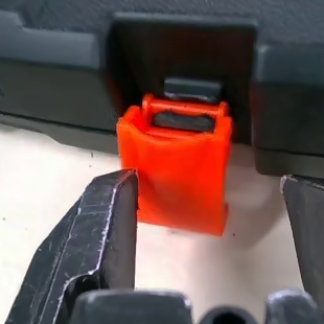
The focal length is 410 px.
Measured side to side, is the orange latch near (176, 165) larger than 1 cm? yes
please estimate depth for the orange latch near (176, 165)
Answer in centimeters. 10.2 cm
